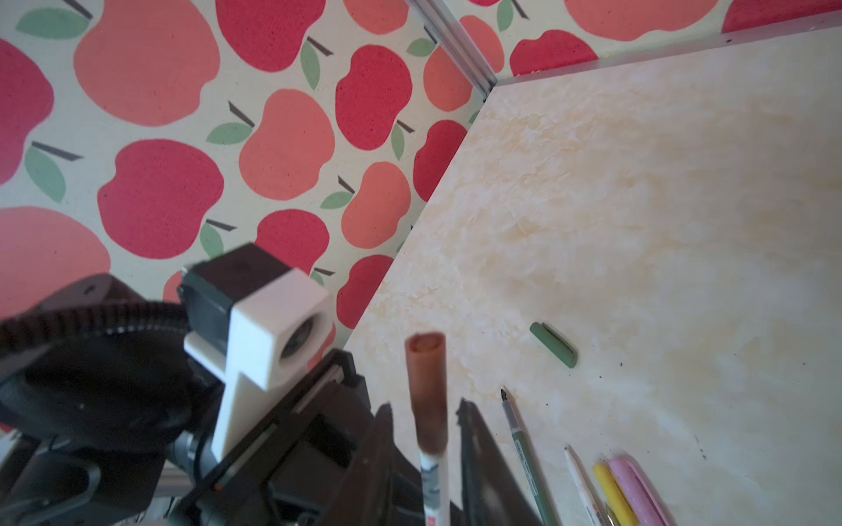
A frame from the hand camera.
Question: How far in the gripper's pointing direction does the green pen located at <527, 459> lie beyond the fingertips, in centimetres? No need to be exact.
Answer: 11 centimetres

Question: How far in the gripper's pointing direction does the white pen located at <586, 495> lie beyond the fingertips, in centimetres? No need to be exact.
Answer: 7 centimetres

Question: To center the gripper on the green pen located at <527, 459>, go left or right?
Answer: right

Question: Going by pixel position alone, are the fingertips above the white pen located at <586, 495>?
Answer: yes

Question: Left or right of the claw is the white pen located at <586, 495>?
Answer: right

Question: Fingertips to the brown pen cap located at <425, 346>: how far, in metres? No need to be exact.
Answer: 0.03 metres

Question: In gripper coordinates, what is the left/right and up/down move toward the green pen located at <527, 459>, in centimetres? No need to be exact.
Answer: right 10 centimetres; down 21 centimetres

